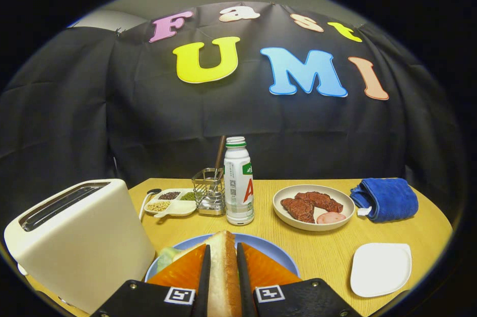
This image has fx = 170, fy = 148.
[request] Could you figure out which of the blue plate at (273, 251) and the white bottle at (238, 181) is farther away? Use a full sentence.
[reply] Ranking the blue plate at (273, 251) and the white bottle at (238, 181) by depth, the farther comes out as the white bottle.
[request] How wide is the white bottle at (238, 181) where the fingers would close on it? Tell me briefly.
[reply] The width of the white bottle at (238, 181) is 0.054 meters.
